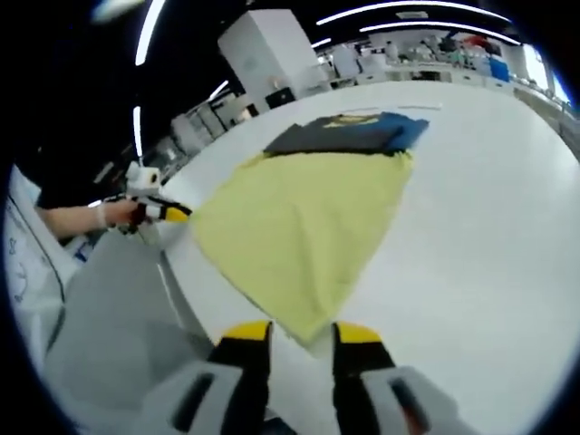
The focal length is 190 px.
<question>Need the camera-distance difference: the spot at (392, 207) minus the spot at (396, 265).
[A] 67 mm
[B] 21 mm
[C] 37 mm</question>
<answer>C</answer>
<question>So how far away from us is the spot at (318, 317) in this picture?
[A] 82 mm
[B] 309 mm
[C] 199 mm
[D] 128 mm</question>
<answer>D</answer>
<question>Which is the closer of the two, the spot at (178, 237) or the spot at (421, 243)?
[A] the spot at (421, 243)
[B] the spot at (178, 237)</question>
<answer>A</answer>
<question>How far does the spot at (441, 113) lie from the point of view of this shot?
[A] 578 mm
[B] 263 mm</question>
<answer>B</answer>
